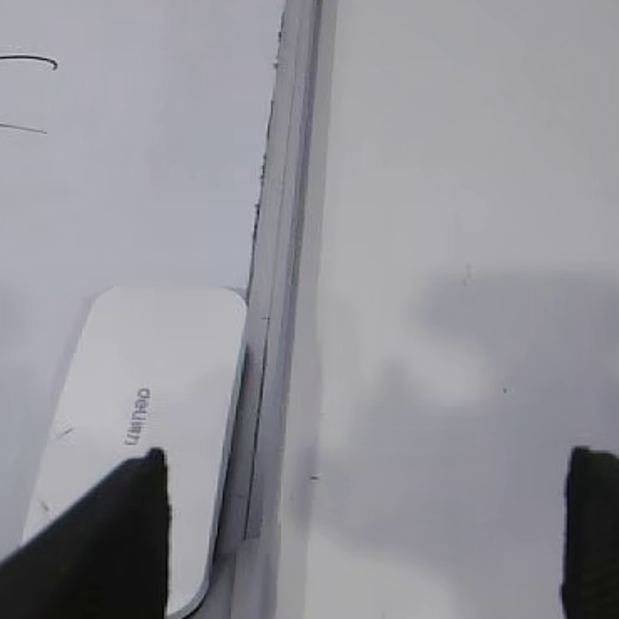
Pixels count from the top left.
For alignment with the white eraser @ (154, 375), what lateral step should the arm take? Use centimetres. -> 7.4 centimetres to the left
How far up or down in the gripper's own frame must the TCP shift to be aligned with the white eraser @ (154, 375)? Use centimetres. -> 6.6 centimetres down
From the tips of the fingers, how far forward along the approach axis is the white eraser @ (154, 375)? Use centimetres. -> Approximately 17.3 centimetres
